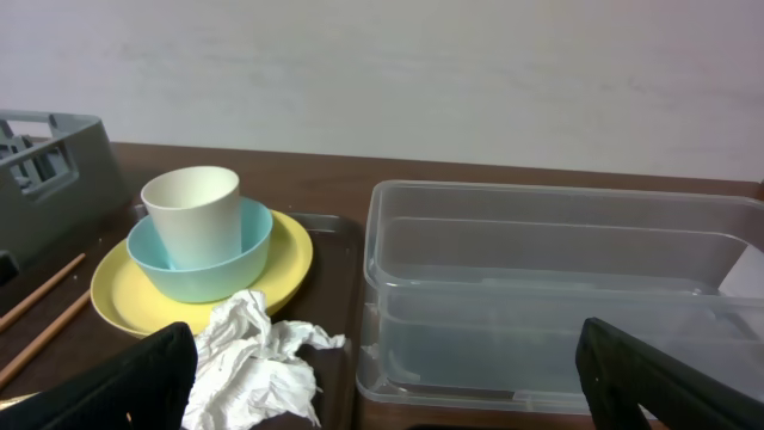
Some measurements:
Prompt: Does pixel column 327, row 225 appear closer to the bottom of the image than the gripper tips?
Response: No.

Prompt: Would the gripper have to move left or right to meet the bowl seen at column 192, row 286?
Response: Left.

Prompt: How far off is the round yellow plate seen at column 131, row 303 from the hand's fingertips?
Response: 11.8 inches.

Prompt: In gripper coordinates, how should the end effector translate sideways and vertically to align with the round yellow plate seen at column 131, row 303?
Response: 7.9 inches left, then 4.9 inches down.

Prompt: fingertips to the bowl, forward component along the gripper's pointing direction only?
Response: 6.9 inches.

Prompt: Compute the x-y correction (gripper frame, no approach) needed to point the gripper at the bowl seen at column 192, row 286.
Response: 5.7 inches left, then 4.1 inches down.

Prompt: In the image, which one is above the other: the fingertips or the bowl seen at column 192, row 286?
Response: The bowl seen at column 192, row 286.

